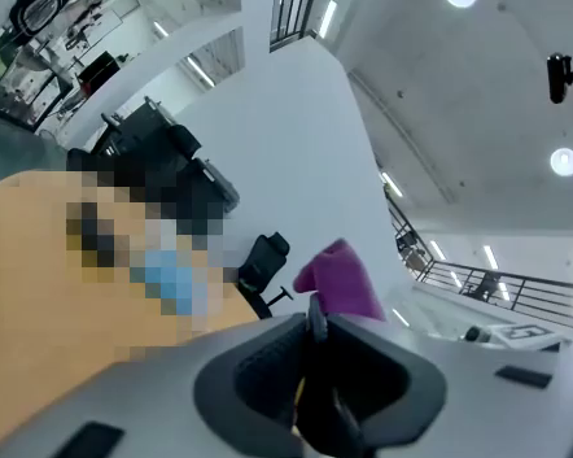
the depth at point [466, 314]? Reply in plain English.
In this image, the depth of point [466, 314] is roughly 2.57 m.

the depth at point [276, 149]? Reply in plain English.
In this image, the depth of point [276, 149] is roughly 2.38 m.

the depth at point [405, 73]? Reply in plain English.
In this image, the depth of point [405, 73] is roughly 3.52 m.

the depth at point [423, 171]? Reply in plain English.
In this image, the depth of point [423, 171] is roughly 5.19 m.

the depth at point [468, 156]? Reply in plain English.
In this image, the depth of point [468, 156] is roughly 3.57 m.

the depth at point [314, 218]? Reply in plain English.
In this image, the depth of point [314, 218] is roughly 2.46 m.

